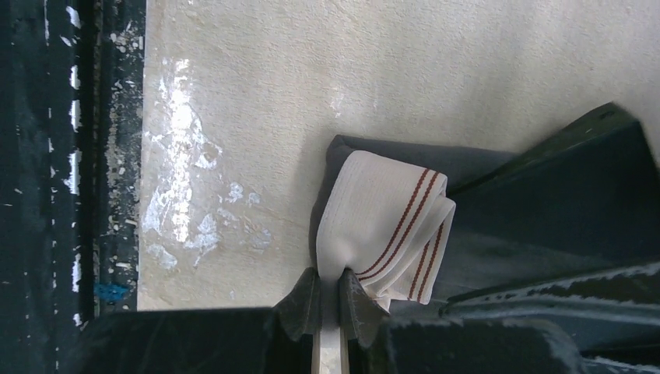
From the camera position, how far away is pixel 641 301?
7.6 cm

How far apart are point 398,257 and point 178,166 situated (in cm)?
9.7

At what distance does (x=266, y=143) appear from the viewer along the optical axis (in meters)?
0.14

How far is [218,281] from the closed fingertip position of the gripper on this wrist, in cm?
5.5

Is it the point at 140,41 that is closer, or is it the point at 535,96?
the point at 140,41

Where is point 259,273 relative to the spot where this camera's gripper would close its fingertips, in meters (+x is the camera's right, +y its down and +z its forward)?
(-0.034, 0.003, 0.013)

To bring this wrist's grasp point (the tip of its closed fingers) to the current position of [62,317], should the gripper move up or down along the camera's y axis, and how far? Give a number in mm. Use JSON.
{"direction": "down", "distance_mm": 21}

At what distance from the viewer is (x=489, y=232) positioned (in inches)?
5.80

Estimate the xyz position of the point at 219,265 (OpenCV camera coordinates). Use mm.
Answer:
(-54, 34, 156)

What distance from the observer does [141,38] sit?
12.8 centimetres

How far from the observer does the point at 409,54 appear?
13.8cm

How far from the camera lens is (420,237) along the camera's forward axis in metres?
0.13

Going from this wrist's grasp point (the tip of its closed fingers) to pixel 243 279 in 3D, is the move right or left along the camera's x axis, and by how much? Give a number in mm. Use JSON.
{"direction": "left", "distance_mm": 41}

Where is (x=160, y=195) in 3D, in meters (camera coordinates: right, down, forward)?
(-0.075, 0.002, 0.143)

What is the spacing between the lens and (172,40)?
127mm

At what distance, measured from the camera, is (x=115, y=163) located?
0.14 m

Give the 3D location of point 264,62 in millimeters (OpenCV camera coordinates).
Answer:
(-28, -50, 133)

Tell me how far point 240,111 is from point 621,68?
169 mm

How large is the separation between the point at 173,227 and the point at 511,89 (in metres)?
0.16

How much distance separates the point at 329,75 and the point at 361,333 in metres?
0.10

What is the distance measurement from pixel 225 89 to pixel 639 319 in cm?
14.5

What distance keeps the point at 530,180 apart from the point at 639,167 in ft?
0.12

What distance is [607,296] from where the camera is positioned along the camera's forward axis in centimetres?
8.1
